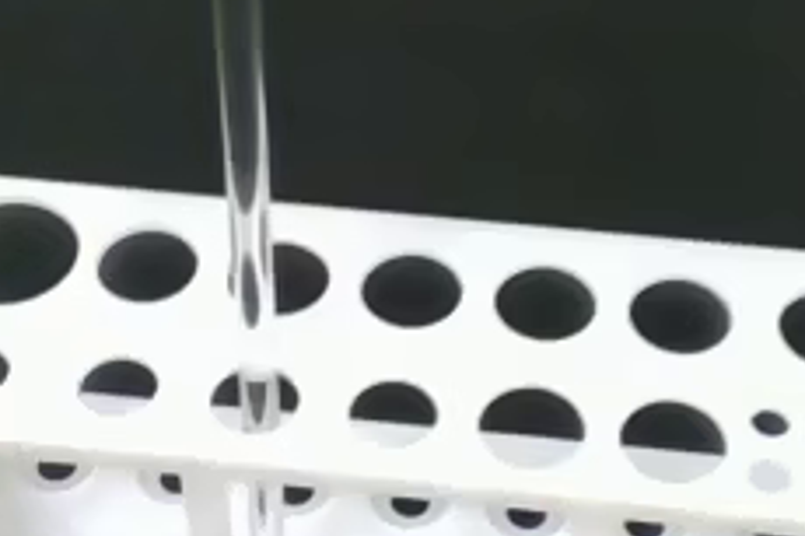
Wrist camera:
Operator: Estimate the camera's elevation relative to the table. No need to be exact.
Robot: It's 0.44m up.
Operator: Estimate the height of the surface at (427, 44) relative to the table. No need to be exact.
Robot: It's 0.00m up.
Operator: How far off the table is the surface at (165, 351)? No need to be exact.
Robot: Its height is 0.09m.
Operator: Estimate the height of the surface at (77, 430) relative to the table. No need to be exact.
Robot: Its height is 0.09m.
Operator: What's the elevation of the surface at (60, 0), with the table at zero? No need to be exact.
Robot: It's 0.00m up.
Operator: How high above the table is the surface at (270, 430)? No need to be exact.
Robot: Its height is 0.08m.
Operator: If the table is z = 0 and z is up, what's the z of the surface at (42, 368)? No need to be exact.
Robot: Its height is 0.09m.
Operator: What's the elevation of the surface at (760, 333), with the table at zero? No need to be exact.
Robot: Its height is 0.09m.
